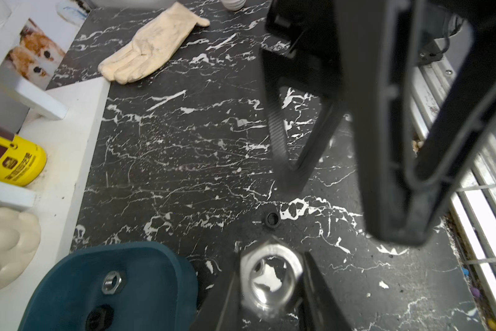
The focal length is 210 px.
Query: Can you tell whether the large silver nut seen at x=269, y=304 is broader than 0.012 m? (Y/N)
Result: Y
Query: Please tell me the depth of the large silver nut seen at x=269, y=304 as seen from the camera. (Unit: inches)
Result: 3.1
